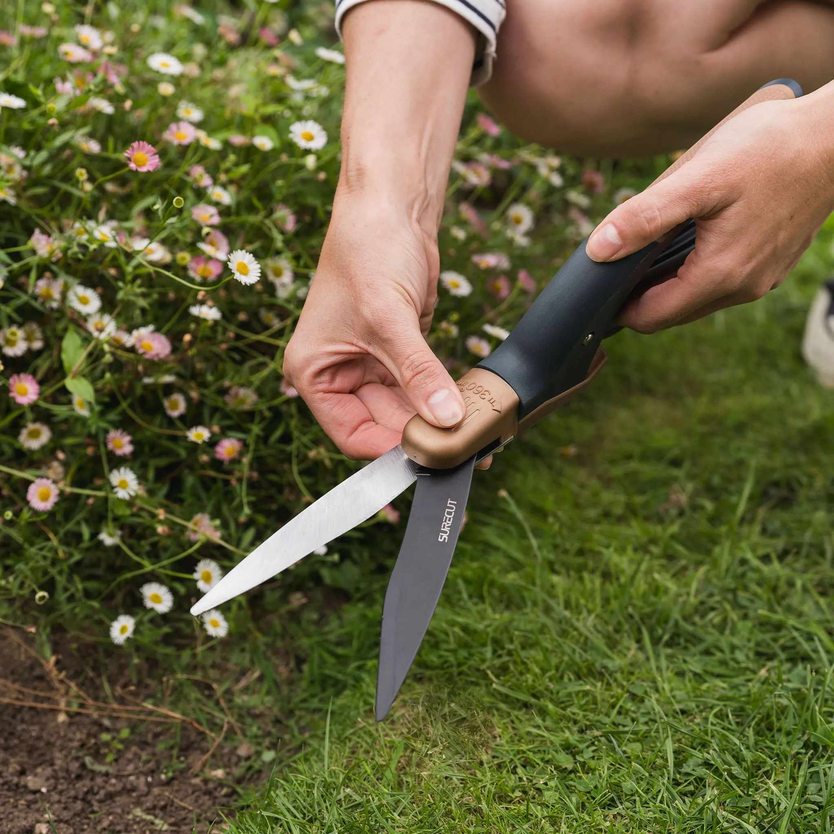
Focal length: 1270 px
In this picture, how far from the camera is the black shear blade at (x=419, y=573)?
49.2cm
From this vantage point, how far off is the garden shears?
50.7cm
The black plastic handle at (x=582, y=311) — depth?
52.2cm
